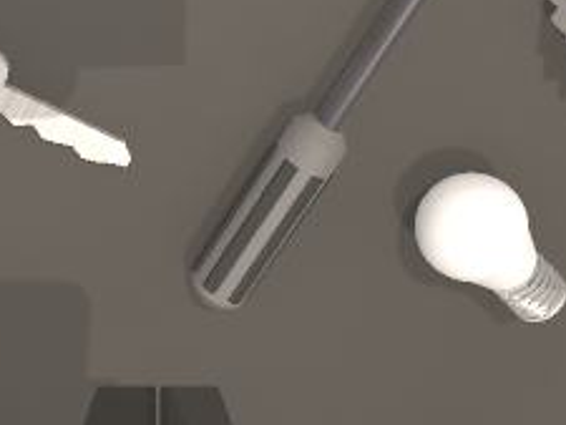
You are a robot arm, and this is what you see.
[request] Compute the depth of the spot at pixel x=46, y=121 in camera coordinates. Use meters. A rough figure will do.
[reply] 0.22 m
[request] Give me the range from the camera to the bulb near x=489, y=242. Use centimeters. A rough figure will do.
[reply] 23 cm
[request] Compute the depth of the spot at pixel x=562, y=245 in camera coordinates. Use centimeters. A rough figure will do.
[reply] 26 cm
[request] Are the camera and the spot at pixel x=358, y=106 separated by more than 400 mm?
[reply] No
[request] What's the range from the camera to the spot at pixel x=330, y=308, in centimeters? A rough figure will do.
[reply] 26 cm
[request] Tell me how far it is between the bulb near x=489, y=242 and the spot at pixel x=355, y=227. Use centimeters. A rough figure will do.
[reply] 3 cm
